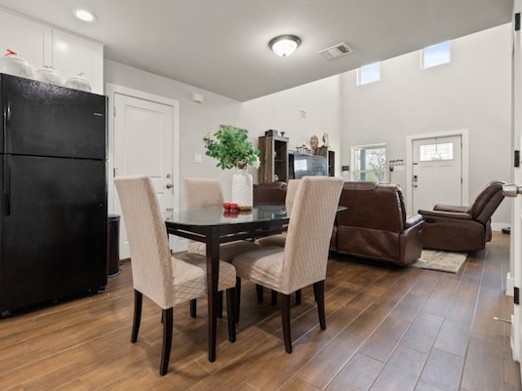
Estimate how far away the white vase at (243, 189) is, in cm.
216.8
